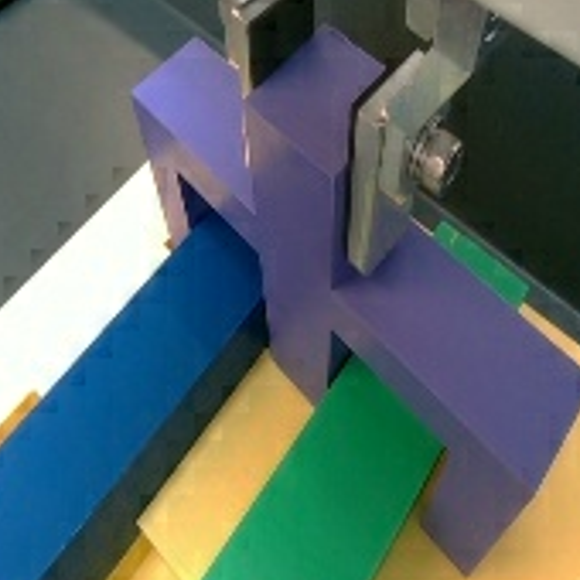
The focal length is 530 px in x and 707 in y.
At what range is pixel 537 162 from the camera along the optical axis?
0.264 meters

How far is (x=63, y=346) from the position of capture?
218mm

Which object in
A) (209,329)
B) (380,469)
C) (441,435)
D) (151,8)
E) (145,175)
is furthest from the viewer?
(151,8)

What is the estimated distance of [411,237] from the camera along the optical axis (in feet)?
0.524

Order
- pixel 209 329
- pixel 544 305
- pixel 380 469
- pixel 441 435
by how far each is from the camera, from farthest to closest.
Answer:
pixel 544 305, pixel 209 329, pixel 380 469, pixel 441 435

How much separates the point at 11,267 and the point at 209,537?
0.194 metres

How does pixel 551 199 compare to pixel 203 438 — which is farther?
pixel 551 199

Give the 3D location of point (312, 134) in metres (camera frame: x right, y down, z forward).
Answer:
(0.005, -0.028, 0.131)

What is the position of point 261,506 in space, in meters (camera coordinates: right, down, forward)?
(-0.009, 0.049, 0.161)

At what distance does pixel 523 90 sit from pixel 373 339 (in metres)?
0.158

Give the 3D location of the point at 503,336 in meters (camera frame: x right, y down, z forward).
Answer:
(0.058, 0.009, 0.144)

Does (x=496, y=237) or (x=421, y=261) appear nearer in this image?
(x=421, y=261)

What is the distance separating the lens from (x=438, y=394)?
137 mm

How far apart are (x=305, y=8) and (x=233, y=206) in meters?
0.054

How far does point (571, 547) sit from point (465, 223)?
6.24 inches

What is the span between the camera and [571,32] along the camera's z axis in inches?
2.62

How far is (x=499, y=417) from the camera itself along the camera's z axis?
13.4cm

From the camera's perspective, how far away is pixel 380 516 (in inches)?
6.24

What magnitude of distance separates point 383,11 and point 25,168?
0.231 metres

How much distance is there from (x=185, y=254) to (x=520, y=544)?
0.142 m

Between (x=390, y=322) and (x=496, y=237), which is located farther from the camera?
(x=496, y=237)

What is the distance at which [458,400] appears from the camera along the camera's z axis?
5.36 inches

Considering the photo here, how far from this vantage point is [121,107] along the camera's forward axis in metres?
0.359
